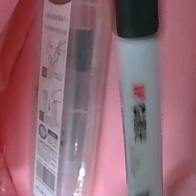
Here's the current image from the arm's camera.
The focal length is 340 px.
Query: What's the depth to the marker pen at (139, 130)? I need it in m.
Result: approximately 0.080 m
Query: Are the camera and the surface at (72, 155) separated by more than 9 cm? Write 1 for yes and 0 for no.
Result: 1
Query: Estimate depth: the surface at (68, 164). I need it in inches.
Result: approximately 6.6 in
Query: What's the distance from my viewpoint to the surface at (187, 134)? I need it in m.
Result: approximately 0.112 m
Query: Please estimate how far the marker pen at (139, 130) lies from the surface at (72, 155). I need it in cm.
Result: approximately 8.9 cm
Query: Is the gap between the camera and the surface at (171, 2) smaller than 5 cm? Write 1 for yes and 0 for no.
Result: 0
